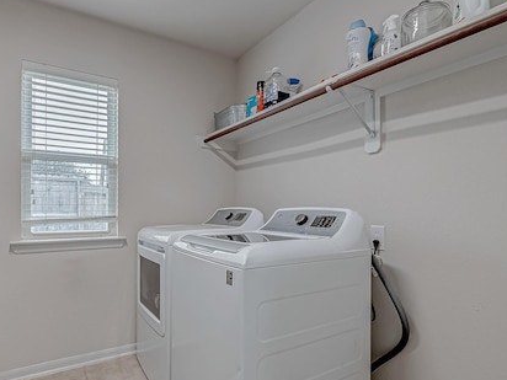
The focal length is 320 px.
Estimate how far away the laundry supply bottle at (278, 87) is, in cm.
204.3
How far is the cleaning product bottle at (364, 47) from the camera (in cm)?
152.1
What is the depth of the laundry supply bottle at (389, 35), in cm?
142.4
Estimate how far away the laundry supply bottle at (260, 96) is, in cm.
212.1
